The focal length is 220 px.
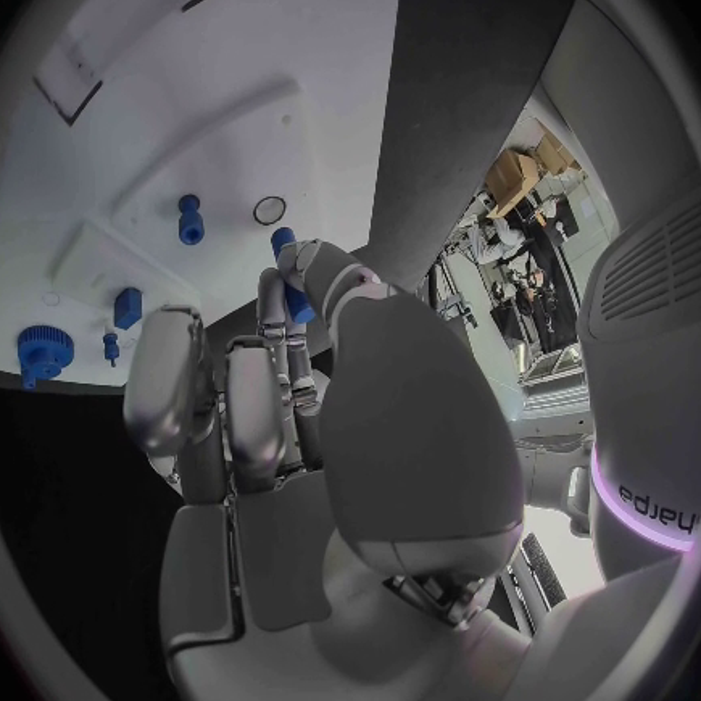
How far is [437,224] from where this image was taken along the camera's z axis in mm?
264

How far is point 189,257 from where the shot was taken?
0.383 feet

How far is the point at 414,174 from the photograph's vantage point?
0.536 feet

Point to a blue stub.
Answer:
(284, 239)

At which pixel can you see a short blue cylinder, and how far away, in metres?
(189,218), 0.080 metres

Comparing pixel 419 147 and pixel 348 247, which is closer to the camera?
pixel 419 147

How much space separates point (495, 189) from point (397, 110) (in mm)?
2328

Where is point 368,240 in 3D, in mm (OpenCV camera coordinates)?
(20, -96, 224)

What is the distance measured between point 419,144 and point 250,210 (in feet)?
0.431

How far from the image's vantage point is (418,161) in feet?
0.494

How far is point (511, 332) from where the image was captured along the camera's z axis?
2.766 meters

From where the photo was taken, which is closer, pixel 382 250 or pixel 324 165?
pixel 324 165

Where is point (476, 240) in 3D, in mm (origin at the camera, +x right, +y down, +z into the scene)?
(1527, -1048, 2235)

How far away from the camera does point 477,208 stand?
6.891ft

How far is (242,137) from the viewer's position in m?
0.074

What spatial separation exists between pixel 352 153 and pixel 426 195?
11.7cm

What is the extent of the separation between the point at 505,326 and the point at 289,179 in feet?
11.941

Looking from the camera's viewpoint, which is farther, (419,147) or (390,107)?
(419,147)

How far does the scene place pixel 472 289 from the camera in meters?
3.091

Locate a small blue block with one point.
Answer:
[126, 306]
